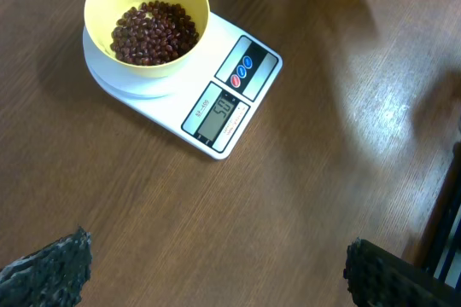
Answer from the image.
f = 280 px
- Is the scale @ (201, 101) positioned less than 40 cm from the arm's fingertips? True or false?
= True.
- Along the approach axis, how far is the display @ (224, 107) ahead of the jaws? (Unit: centimetres) Round it. Number only.
= 24
- Sideways move to line up with the bowl @ (106, 18), please. (Unit: centimetres) Round it. Number only. Count left as positive.
= 12
- pointing line of jaws within 1 cm of the display @ (224, 107)
True or false?
= False.
- How far is the bowl @ (106, 18) in front of your fingers, counting only the gripper's forward direction? (Unit: centimetres) Round it. Number only.
= 25
- Do the fingers need to come up or go down in the wrist cam's view to aim at the bowl @ (106, 18)?
= up
